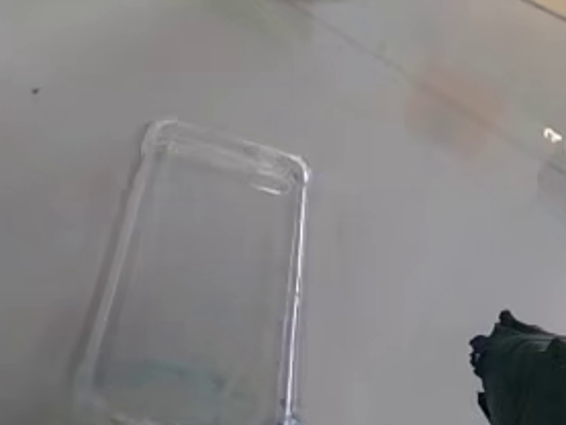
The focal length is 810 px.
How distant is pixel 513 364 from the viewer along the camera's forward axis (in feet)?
0.326

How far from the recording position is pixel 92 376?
0.196 meters

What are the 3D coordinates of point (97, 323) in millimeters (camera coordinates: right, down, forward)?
(-49, 29, 208)

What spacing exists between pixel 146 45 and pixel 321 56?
2.94 inches

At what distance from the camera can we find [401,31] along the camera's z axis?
1.228ft

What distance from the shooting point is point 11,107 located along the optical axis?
10.19 inches

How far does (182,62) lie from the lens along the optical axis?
30.9 centimetres

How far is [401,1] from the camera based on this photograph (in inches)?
15.46

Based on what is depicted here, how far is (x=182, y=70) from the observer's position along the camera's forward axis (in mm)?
306

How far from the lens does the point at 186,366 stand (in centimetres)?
20.9

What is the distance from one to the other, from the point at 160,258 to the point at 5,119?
72 mm

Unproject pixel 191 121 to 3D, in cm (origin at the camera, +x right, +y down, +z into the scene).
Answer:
(-3.3, -3.2, 28.6)

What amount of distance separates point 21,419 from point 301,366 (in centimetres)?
7.8

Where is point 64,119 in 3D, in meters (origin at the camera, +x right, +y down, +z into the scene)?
(-0.072, -0.031, 0.263)

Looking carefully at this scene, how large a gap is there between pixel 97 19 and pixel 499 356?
0.803ft

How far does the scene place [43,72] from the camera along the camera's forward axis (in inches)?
10.90
